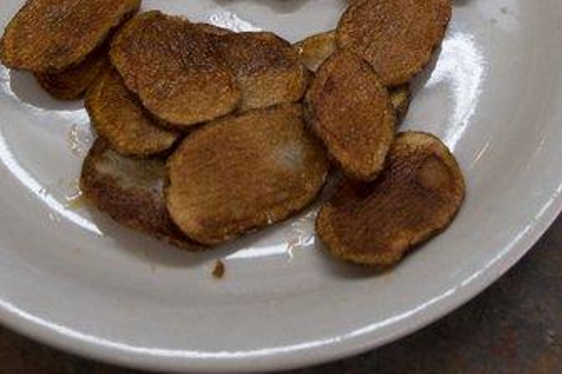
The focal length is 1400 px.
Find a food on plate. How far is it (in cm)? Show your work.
Location: (250, 114)
Edges: (2, 60), (450, 154)
Apparent size = √((450 - 2)² + (154 - 60)²) = 458 px
Physical size ≈ 14.6 cm
Distance = focal length · physical size / apparent size = 1400 · 14.6 / 458 = 44.6 cm
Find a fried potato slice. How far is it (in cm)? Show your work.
Location: (243, 174)
Edges: (168, 211), (316, 139)
Apparent size = √((316 - 168)² + (211 - 139)²) = 165 px
Physical size ≈ 5.1 cm
Distance = focal length · physical size / apparent size = 1400 · 5.1 / 165 = 43.3 cm
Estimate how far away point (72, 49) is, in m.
0.465
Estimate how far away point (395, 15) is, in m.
0.481
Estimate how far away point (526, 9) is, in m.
0.498
